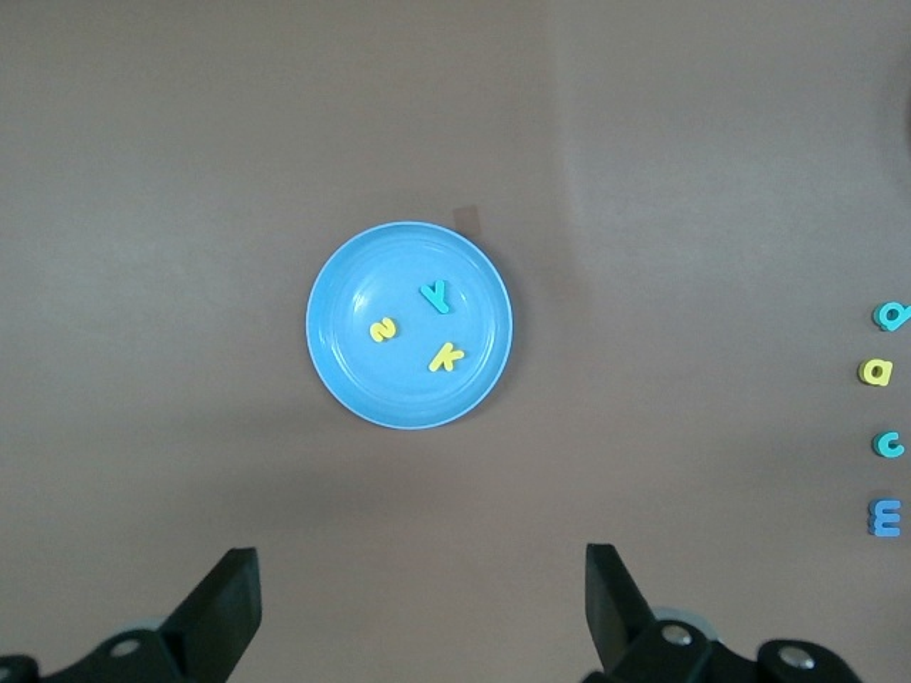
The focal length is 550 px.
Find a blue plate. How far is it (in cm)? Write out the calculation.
Pixel: (416, 276)
Endpoints: (409, 222), (409, 429)
Size in pixels = 429 - 222 = 207 px
Actual size ≈ 19.8 cm
Depth = focal length * actual size / size in pixels = 550 * 19.8 / 207 = 52.6 cm
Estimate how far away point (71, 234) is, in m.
0.562
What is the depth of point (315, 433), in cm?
56.4
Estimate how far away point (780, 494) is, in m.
0.543
